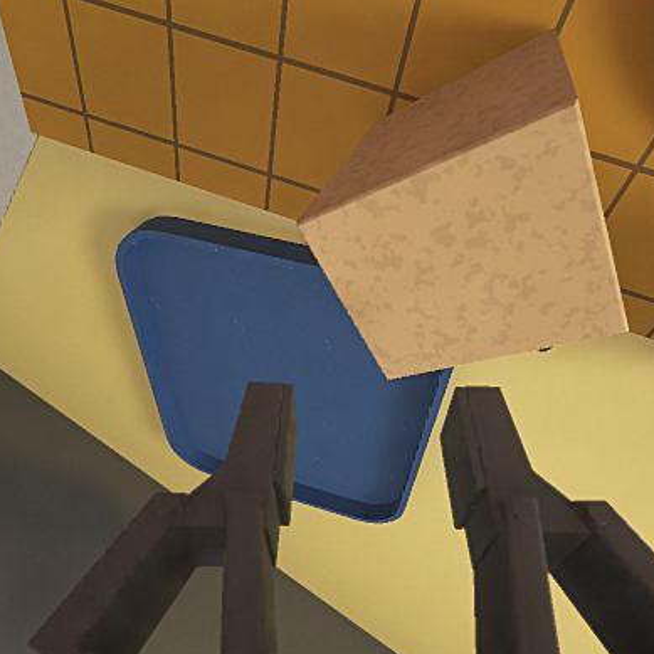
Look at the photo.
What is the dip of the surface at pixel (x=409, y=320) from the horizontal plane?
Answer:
0 deg
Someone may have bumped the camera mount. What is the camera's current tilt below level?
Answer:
48 deg
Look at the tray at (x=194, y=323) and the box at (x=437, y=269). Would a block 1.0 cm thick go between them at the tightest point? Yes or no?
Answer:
Yes
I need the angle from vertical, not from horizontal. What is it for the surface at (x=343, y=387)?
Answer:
90 deg
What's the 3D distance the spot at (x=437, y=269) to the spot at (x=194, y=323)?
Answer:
22.4 cm
